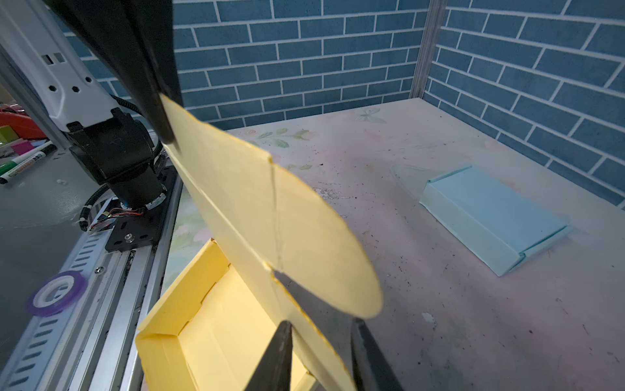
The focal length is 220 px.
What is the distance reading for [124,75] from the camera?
0.082 metres

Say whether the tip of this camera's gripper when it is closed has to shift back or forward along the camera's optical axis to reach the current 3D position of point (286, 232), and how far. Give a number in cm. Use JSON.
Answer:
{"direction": "back", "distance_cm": 3.5}

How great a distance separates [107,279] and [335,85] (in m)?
0.686

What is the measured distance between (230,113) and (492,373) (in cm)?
73.0

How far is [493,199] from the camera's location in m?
0.328

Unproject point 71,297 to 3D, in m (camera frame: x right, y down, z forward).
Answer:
(-0.310, 0.109, 0.275)

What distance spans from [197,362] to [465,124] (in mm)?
726

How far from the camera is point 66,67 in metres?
0.248

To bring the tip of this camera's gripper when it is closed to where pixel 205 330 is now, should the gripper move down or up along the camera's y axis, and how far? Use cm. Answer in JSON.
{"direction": "down", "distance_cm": 7.1}

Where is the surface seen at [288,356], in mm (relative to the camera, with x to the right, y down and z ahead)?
(-11, 53, 82)

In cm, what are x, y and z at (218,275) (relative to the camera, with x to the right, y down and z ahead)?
(-10.9, 7.4, 24.3)

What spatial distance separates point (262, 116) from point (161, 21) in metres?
0.639

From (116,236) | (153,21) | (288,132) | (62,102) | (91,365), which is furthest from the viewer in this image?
(288,132)

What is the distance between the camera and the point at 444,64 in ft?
2.188

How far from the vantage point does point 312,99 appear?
0.698 metres

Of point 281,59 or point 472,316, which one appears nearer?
point 472,316

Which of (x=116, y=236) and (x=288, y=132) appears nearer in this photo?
(x=116, y=236)

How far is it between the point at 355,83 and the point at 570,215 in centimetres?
59.3

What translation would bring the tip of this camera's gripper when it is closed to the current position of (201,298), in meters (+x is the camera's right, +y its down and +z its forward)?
(-0.126, 0.045, 0.144)

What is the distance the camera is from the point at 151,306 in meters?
0.274

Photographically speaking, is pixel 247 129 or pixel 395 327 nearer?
pixel 395 327

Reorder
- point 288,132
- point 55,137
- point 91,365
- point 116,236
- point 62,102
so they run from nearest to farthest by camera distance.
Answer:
point 91,365 < point 62,102 < point 55,137 < point 116,236 < point 288,132

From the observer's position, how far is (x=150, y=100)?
89 millimetres

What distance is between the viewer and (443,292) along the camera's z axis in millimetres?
275

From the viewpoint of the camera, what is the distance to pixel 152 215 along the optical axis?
368 mm

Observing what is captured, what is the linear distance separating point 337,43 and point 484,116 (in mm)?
438

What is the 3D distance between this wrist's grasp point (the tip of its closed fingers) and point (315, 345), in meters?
0.006
